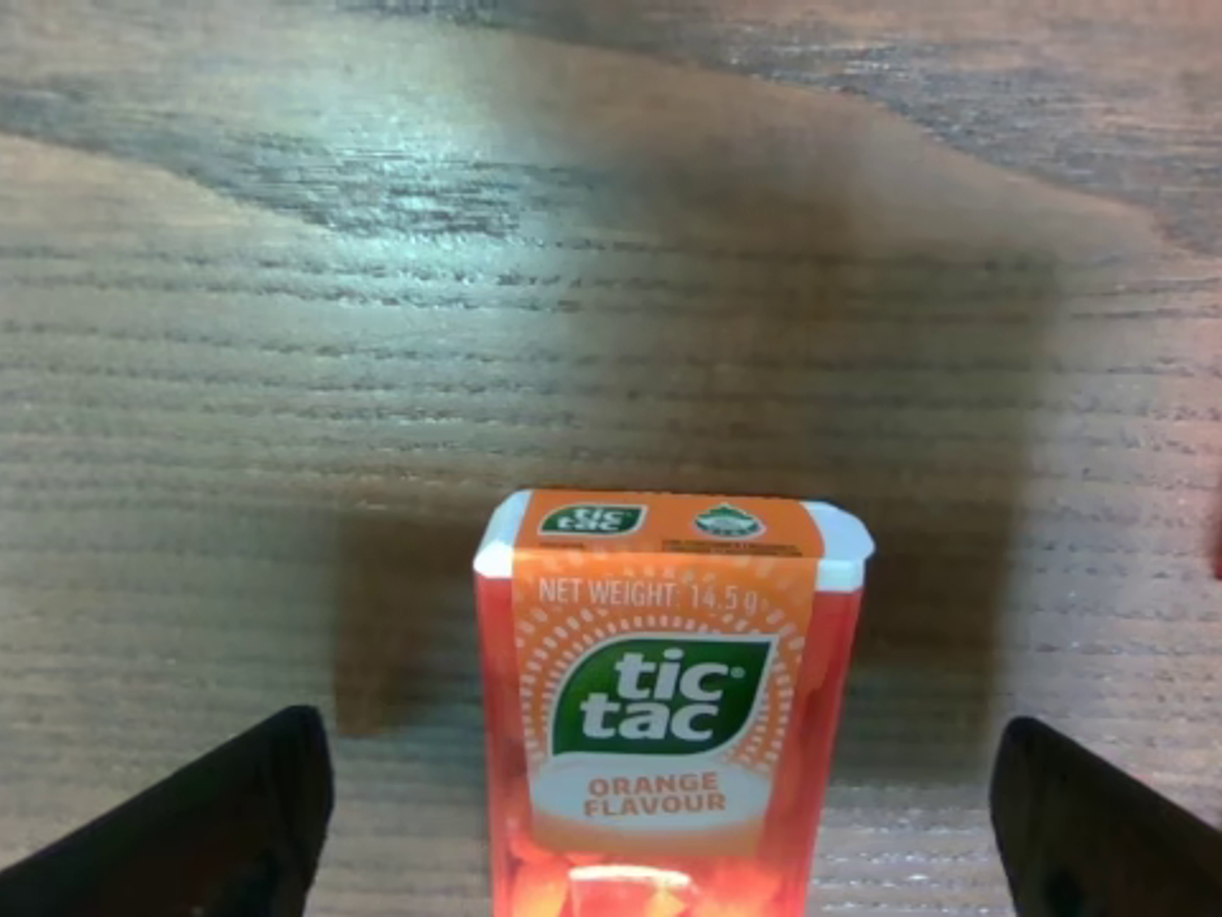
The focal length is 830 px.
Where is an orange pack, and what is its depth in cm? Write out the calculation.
Pixel: (670, 599)
Endpoints: (487, 704), (838, 704)
Span in the image = 838 - 487 = 351 px
True span ≈ 3.7 cm
Depth = focal length * true span / span in the image = 830 * 3.7 / 351 = 8.7 cm
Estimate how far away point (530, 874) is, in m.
0.09
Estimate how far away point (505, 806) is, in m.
0.09
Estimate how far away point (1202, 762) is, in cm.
10.7
